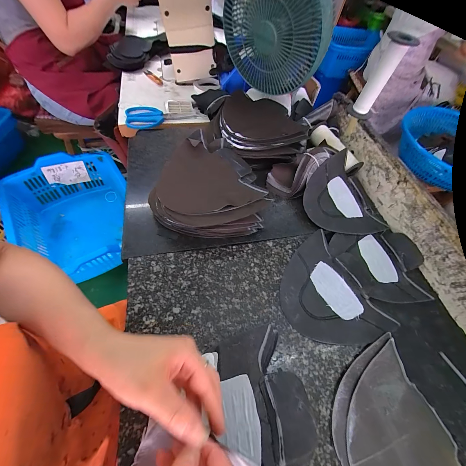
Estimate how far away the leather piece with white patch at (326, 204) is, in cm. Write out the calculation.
Opposite edges: (335, 153), (378, 233)
Actual span ≈ 18.0 cm
Span in pixels = √((378 - 335)² + (233 - 153)²) = 91 px
Focal length ≈ 220 px
Depth = focal length × actual span / span in pixels = 220 × 18.0 / 91 = 43.5 cm
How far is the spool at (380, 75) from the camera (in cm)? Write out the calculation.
Opposite edges: (407, 33), (350, 114)
Actual span ≈ 20.9 cm
Span in pixels = √((407 - 350)² + (114 - 33)²) = 99 px
Depth = focal length × actual span / span in pixels = 220 × 20.9 / 99 = 46.4 cm
